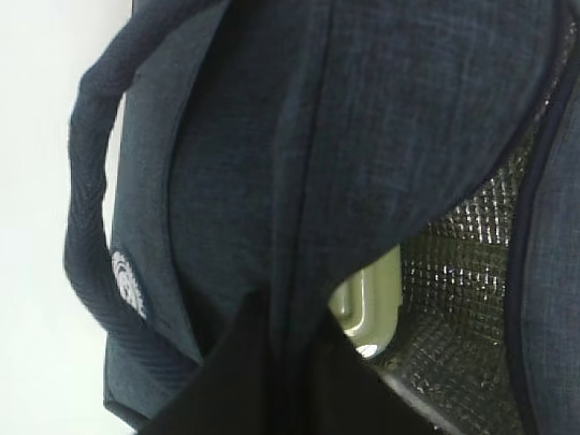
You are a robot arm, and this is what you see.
<question>What's the camera's distance to point 44,135? Answer in m.</question>
<answer>0.241 m</answer>
<question>Would you say point 30,23 lies more than 0.4 m from where the camera is? Answer yes or no.</question>
<answer>No</answer>
<question>What's the depth of point 34,149 in this frame? Answer in m.</question>
<answer>0.241 m</answer>
